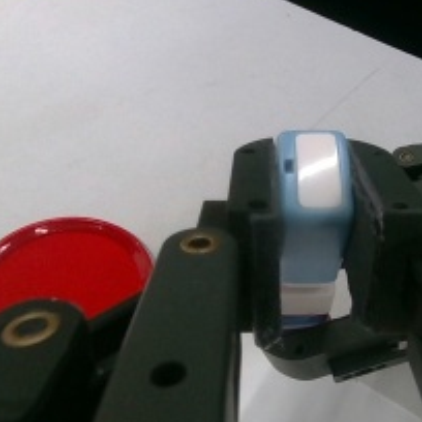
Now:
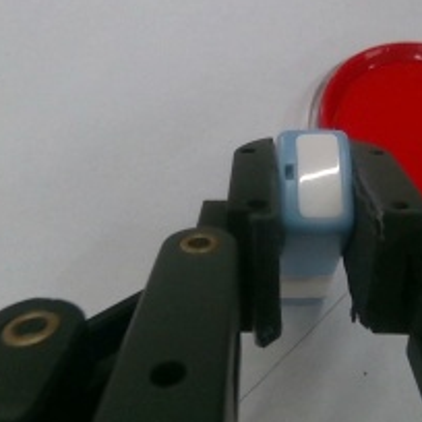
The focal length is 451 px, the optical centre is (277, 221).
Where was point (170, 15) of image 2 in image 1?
out of view
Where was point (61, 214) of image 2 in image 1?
out of view
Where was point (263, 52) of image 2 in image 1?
out of view
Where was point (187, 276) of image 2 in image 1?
on the gripper
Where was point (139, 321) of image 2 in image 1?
on the gripper
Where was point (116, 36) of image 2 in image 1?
out of view
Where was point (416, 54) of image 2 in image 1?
[71, 227]
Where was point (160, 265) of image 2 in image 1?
on the gripper
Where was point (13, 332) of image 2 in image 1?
on the gripper
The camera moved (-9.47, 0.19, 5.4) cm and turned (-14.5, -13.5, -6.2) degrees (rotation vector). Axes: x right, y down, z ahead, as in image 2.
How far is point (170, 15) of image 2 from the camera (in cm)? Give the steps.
In image 1: out of view, so can't triangulate
Depth: about 18.8 cm
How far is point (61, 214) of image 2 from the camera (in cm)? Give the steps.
In image 1: out of view, so can't triangulate
Depth: about 14.4 cm
